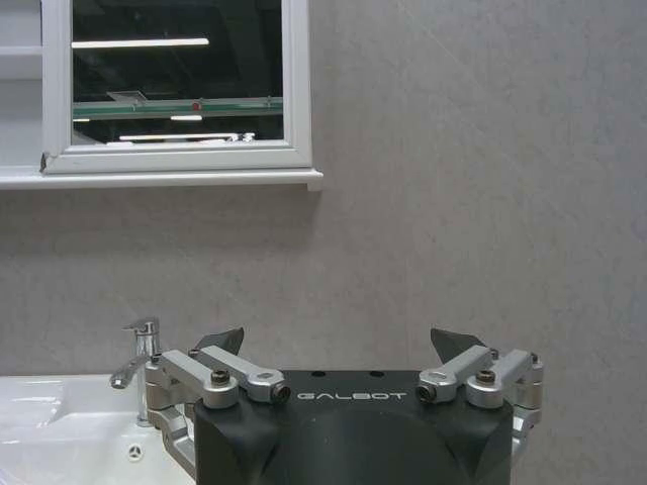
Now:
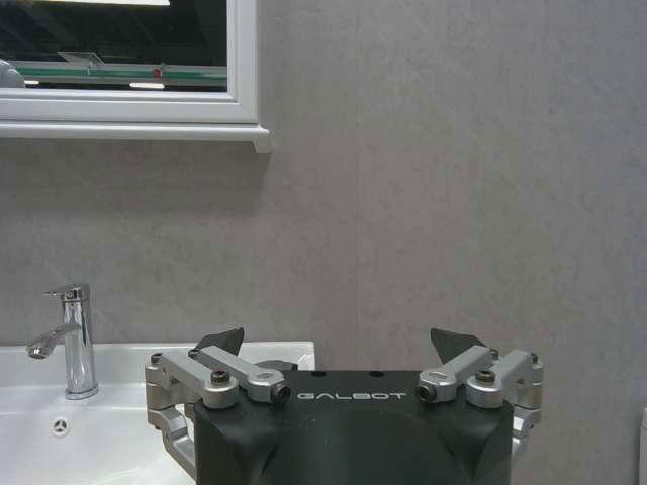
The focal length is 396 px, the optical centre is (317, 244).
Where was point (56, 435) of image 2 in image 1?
[131, 461]
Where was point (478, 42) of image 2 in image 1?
[519, 79]
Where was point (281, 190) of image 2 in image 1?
[332, 226]
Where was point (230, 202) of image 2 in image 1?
[285, 239]
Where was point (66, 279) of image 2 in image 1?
[135, 313]
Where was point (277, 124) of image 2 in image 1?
[328, 165]
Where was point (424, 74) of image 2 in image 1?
[466, 111]
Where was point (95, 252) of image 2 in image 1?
[161, 287]
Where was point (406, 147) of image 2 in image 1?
[452, 181]
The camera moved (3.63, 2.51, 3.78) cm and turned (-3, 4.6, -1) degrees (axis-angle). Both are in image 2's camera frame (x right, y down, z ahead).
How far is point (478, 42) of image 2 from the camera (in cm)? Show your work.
Match in image 1: (519, 79)
Lens distortion: small
Without the rotation = (519, 79) rotated by (3, -4.6, 1) degrees = (487, 64)
Parallax in y = 64 - 42 = 22 px
Pixels from centre = 64 - 244 = -180 px
Depth = (focal length * move down - pixels from centre * move ahead) / parallax = (396 * 2.51 - (-180) * 3.78) / 22 = (993.96 - (-680.4)) / 22 = 1674.36 / 22 = 76.1 cm
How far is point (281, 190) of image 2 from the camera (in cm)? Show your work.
Match in image 1: (332, 226)
Lens distortion: small
Without the rotation = (332, 226) rotated by (3, -4.6, 1) degrees = (301, 205)
Parallax in x = 301 - 281 = 20 px
Pixels from centre = 301 - 317 = -16 px
Depth = (focal length * move right - pixels from centre * move ahead) / parallax = (396 * 3.63 - (-16) * 3.78) / 20 = (1437.48 - (-60.48)) / 20 = 1497.96 / 20 = 74.9 cm
